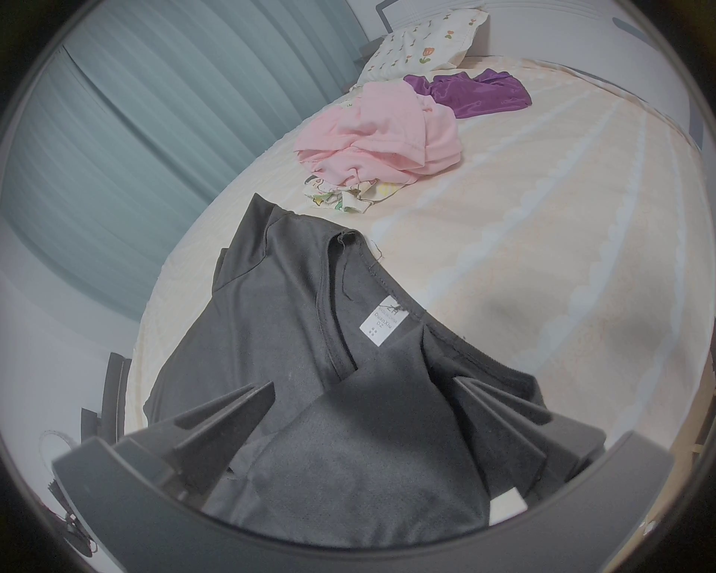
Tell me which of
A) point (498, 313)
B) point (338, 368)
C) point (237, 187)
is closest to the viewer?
point (498, 313)

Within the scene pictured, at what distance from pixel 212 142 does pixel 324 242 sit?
4.801ft

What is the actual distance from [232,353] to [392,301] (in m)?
0.18

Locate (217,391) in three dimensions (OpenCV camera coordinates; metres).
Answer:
(-0.158, 0.118, 0.171)

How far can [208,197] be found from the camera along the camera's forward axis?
3.603 feet

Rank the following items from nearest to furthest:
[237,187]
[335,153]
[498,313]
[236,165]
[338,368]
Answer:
[498,313] → [338,368] → [335,153] → [237,187] → [236,165]

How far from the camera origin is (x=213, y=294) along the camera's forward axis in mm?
259

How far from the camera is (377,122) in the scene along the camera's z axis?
0.15 metres

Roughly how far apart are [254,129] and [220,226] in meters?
1.02

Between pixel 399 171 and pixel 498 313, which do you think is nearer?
pixel 498 313

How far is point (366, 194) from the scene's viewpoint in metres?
0.19

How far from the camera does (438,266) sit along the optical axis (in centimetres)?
13.5

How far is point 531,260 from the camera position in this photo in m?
0.10

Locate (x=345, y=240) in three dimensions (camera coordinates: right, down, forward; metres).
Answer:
(-0.011, -0.042, 0.175)

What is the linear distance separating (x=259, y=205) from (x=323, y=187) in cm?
10.3

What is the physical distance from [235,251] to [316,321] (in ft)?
0.62

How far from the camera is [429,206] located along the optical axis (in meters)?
0.17

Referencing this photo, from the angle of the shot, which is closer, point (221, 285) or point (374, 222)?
point (374, 222)

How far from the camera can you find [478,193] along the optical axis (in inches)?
5.80

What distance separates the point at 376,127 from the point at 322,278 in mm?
155

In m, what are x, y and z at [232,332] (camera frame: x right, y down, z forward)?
(-0.148, 0.053, 0.201)

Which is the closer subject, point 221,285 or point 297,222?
point 297,222

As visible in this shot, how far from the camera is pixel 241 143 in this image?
3.194 feet
